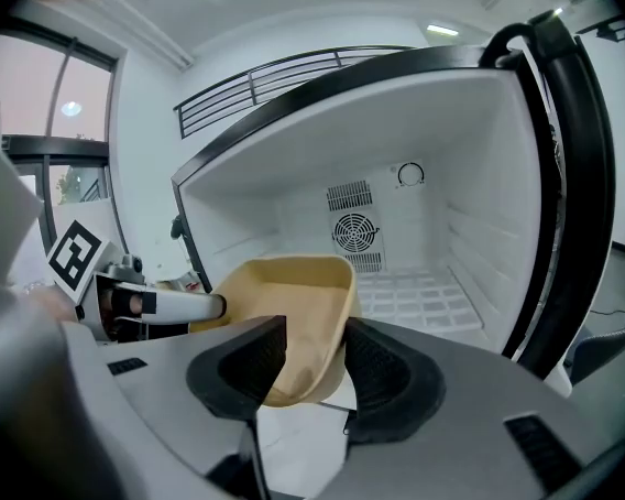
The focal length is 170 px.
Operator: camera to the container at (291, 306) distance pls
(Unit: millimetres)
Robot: 149 mm
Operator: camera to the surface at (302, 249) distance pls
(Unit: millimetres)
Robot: 398 mm
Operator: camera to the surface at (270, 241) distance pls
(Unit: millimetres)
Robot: 365 mm
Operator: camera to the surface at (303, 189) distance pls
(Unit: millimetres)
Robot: 343 mm
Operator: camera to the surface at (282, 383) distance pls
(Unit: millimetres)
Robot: 115 mm
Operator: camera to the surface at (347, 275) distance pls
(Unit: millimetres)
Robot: 131 mm
